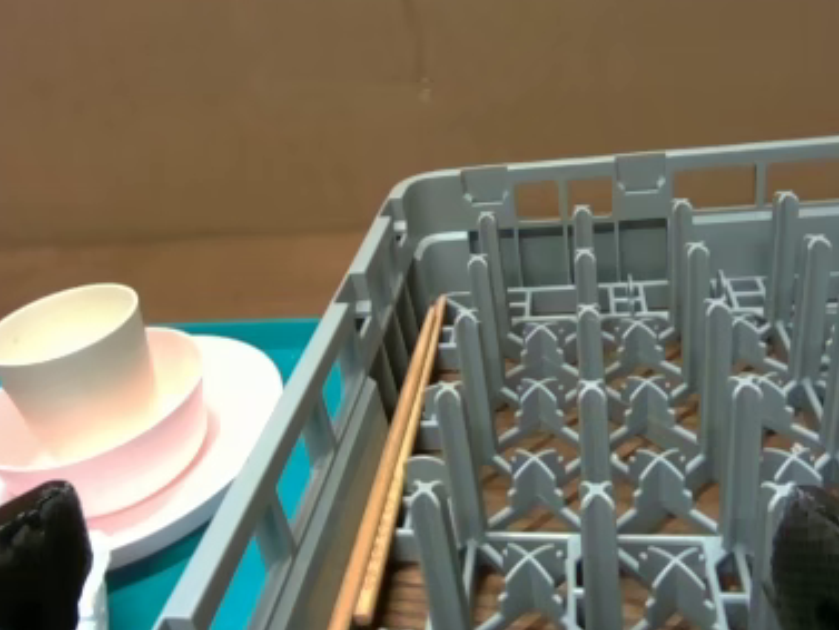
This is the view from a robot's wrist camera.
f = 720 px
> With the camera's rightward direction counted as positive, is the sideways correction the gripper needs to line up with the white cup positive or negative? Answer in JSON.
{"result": "negative"}
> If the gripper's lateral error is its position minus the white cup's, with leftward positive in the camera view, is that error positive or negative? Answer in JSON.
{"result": "negative"}
